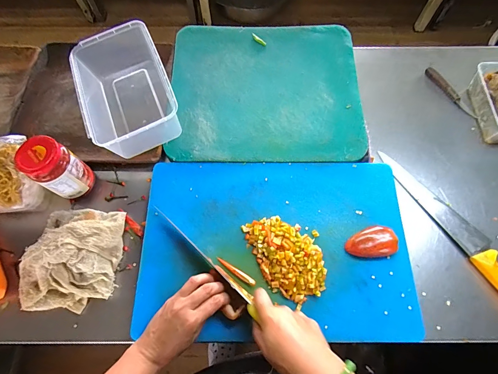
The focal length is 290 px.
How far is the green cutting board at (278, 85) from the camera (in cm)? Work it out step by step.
Edges: (163, 145), (369, 145)
Physical size ≈ 42.9 cm
Size in the image = 369 - 163 = 206 px
Depth = focal length · physical size / size in the image = 290 · 42.9 / 206 = 60.4 cm
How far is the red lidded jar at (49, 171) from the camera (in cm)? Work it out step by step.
Edges: (21, 144), (89, 191)
Physical size ≈ 14.0 cm
Size in the image = √((89 - 21)² + (191 - 144)²) = 83 px
Depth = focal length · physical size / size in the image = 290 · 14.0 / 83 = 48.9 cm
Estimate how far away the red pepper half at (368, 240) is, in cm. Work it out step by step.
Edges: (344, 244), (398, 240)
Physical size ≈ 9.0 cm
Size in the image = √((398 - 344)² + (244 - 240)²) = 54 px
Depth = focal length · physical size / size in the image = 290 · 9.0 / 54 = 48.3 cm
